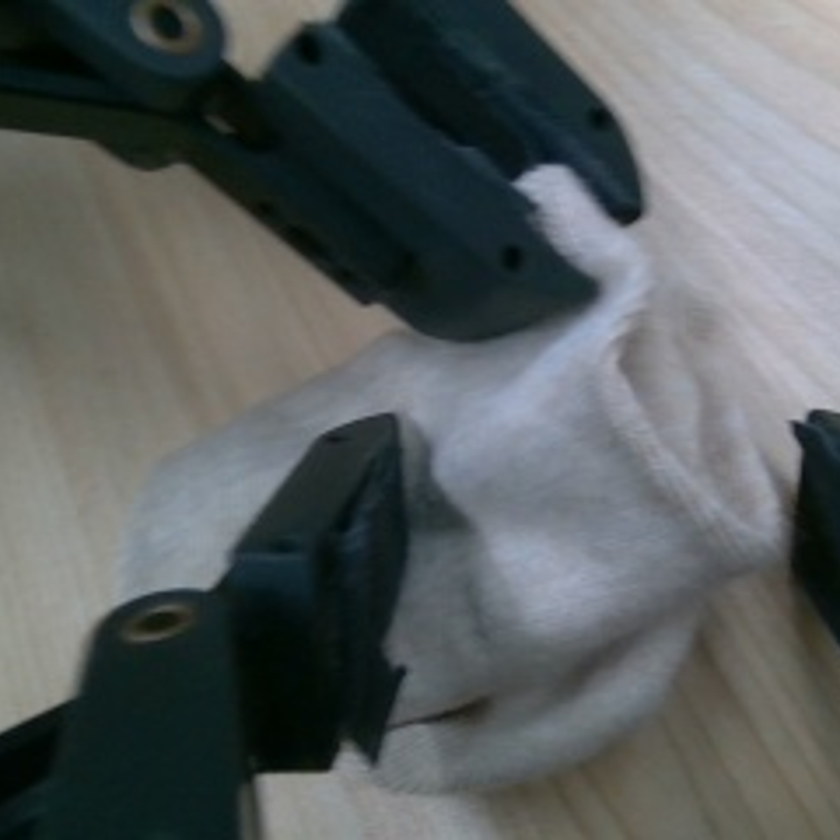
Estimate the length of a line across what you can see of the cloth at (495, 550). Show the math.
True span ≈ 6.0 cm
Endpoints: (346, 363), (634, 725)
Span in the image = √((634 − 346)² + (725 − 363)²) = 463 px
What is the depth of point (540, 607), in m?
0.081
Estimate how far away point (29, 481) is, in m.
0.144
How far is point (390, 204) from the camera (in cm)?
7.7
